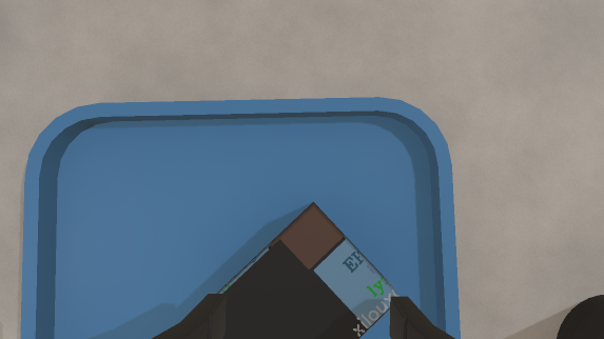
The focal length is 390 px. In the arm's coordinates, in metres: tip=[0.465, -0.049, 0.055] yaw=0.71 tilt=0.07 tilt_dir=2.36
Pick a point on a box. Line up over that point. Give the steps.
Box: at (302, 305)
Spot straight below the gripper: (308, 305)
Gap right in the image ≈ -0.002 m
Gap up in the image ≈ 0.001 m
Image right, in the arm's axes = (cos(yaw), sin(yaw)) = (cos(0.71), sin(0.71)) = (0.758, 0.652)
Image up, in the arm's axes = (-sin(yaw), cos(yaw)) = (-0.652, 0.758)
Move = gap right * image right + gap up * image up = -0.002 * (0.758, 0.652) + 0.001 * (-0.652, 0.758) = (-0.002, -0.001) m
Goal = tip + move = (0.465, -0.049) + (-0.002, -0.001) = (0.463, -0.050) m
Distance to move = sqrt((-0.002)^2 + (-0.001)^2) = 0.002 m
Lined up before moving (within 0.02 m)? 0.002 < 0.02, so yes
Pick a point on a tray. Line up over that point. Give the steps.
Tray: at (205, 213)
Spot straight below the gripper: (308, 305)
Gap right in the image ≈ -0.056 m
Gap up in the image ≈ 0.036 m
Image right, in the arm's axes = (cos(yaw), sin(yaw)) = (cos(0.71), sin(0.71)) = (0.758, 0.652)
Image up, in the arm's axes = (-sin(yaw), cos(yaw)) = (-0.652, 0.758)
Move = gap right * image right + gap up * image up = -0.056 * (0.758, 0.652) + 0.036 * (-0.652, 0.758) = (-0.066, -0.009) m
Goal = tip + move = (0.465, -0.049) + (-0.066, -0.009) = (0.399, -0.058) m
Distance to move = sqrt((-0.066)^2 + (-0.009)^2) = 0.067 m
Lined up before moving (within 0.02 m)? 0.067 >= 0.02, so no
